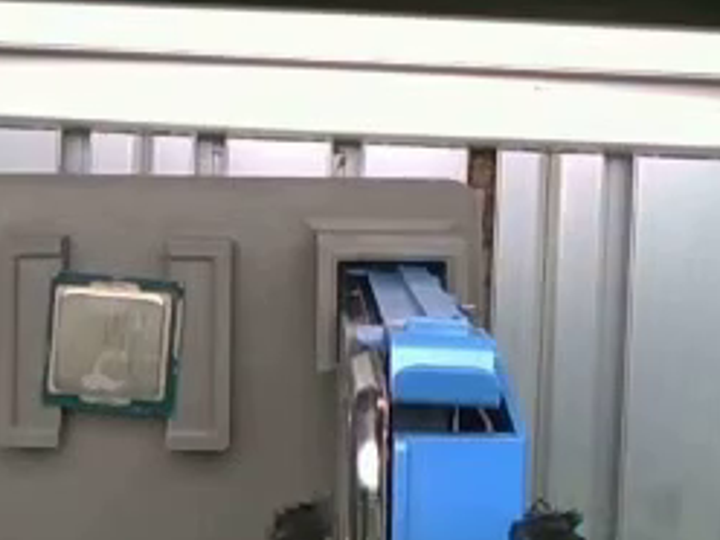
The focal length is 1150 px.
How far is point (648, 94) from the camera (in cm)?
33.7
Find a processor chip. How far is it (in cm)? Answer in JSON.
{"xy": [114, 344], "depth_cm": 31.5}
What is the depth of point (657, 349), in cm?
33.4
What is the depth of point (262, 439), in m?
0.325
